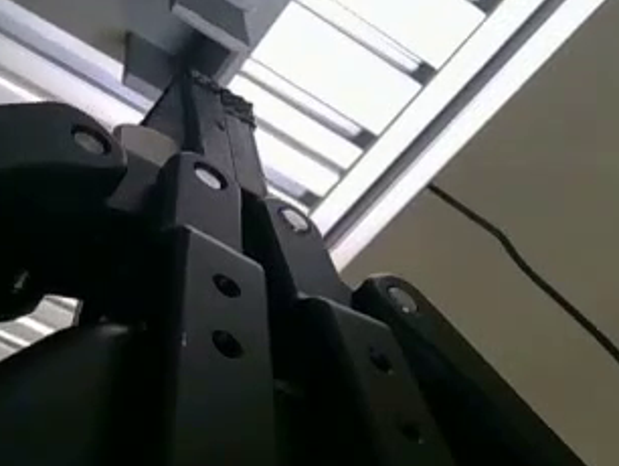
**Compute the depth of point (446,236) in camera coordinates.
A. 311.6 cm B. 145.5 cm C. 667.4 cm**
B

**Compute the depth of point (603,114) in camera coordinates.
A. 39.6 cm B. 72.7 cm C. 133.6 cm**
C

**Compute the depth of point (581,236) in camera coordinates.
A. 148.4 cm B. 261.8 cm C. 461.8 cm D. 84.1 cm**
A

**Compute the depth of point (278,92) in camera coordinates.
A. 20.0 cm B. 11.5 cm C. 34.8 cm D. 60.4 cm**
C

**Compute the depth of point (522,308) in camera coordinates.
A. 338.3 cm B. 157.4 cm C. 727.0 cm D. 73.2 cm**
B

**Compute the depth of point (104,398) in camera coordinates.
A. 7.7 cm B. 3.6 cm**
A

